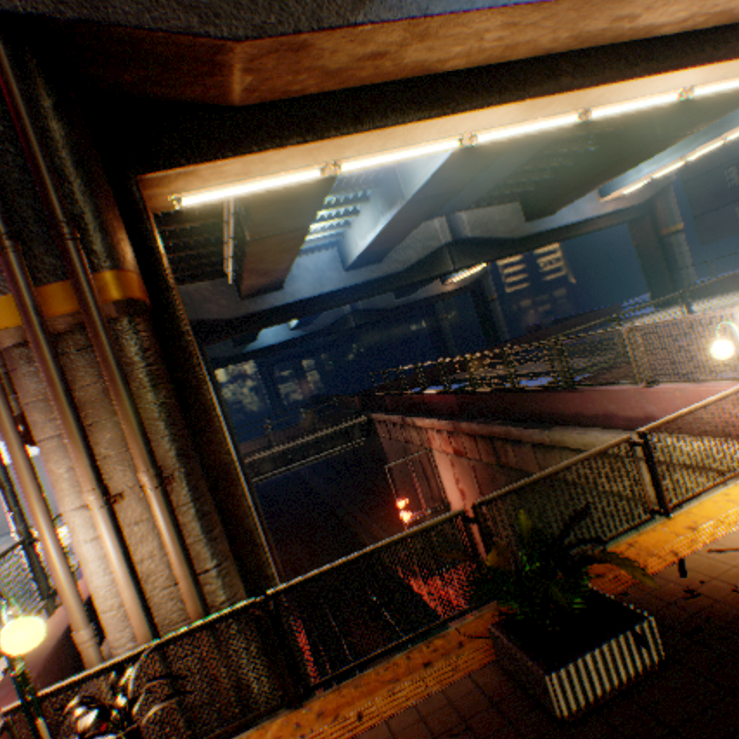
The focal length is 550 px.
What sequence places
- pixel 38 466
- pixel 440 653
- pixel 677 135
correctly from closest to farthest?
pixel 440 653 → pixel 677 135 → pixel 38 466

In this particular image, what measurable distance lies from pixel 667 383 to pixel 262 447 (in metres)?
25.2

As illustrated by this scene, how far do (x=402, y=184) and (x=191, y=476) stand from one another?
14.6 m

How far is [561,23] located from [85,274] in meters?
7.12

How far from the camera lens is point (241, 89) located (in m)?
7.02

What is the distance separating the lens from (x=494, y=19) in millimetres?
7138

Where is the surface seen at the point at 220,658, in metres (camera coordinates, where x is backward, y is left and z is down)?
(-5.75, 1.51, 2.96)

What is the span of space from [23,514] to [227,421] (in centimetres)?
1905

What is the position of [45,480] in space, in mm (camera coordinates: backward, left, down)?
(-36059, 20195, 6973)

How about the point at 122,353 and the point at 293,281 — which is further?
the point at 293,281

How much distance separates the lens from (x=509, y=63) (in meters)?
8.52

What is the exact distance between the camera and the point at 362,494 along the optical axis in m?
39.8

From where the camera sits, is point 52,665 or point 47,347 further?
point 52,665

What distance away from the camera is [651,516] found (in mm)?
7068

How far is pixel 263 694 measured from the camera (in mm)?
5828

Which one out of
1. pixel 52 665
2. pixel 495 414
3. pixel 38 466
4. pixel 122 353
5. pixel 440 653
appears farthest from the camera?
pixel 38 466

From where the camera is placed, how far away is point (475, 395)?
1762 centimetres

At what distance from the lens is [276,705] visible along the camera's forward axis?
5.82m

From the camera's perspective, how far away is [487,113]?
8570 millimetres

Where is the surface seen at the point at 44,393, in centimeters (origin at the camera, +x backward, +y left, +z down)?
(-606, 340, 26)

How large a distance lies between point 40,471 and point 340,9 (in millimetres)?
37356

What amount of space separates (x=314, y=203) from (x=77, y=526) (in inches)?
455

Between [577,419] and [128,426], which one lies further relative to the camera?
[577,419]
